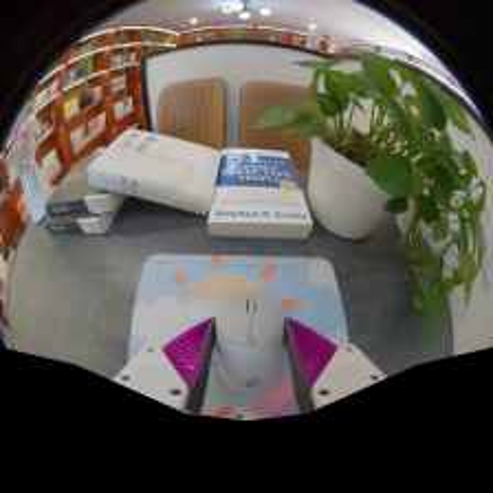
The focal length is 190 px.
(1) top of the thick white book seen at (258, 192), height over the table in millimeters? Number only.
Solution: 31
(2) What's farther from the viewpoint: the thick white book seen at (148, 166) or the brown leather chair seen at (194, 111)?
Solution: brown leather chair
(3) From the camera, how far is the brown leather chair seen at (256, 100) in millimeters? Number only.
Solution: 626
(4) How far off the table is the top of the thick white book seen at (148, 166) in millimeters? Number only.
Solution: 105
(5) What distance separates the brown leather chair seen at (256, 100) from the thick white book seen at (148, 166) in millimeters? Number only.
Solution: 644
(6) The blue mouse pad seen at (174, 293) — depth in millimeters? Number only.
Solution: 212
